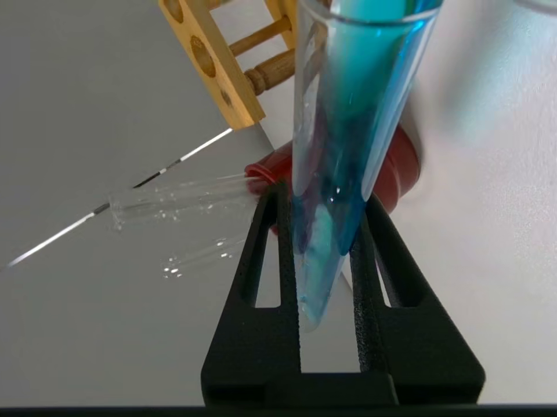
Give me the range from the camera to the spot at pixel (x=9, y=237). The depth is 34.2 centimeters.
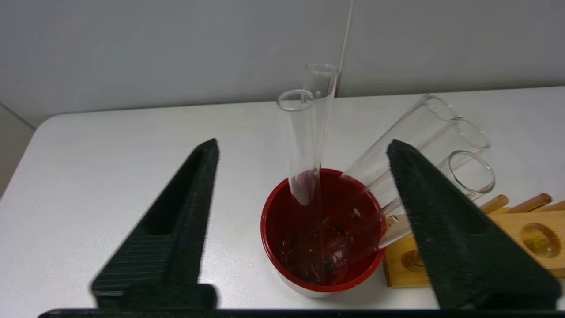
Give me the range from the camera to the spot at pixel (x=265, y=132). The depth is 33.5 centimeters.
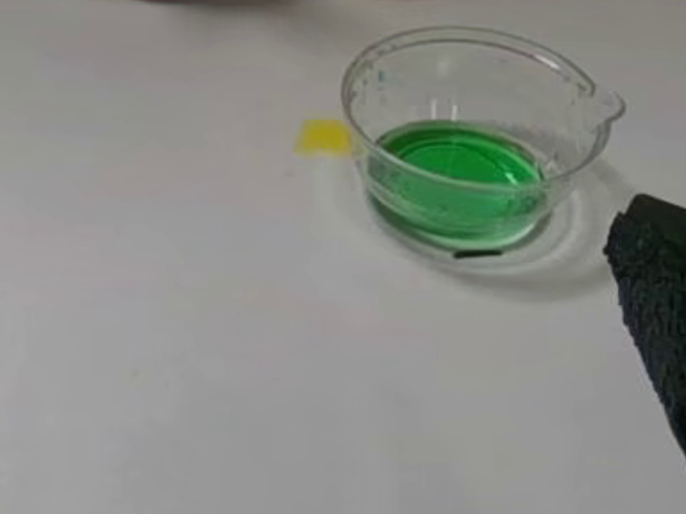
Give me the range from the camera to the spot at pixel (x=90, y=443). The depth is 33.4 centimeters.
